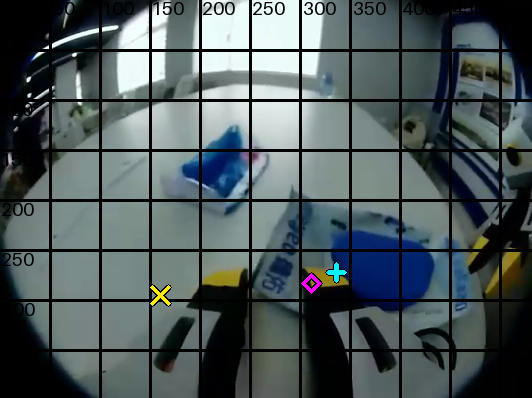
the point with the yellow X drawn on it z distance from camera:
9.6 cm.
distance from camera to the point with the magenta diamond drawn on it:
8.8 cm.
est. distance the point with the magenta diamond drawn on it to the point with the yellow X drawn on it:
11.0 cm.
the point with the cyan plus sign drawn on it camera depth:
11.8 cm.
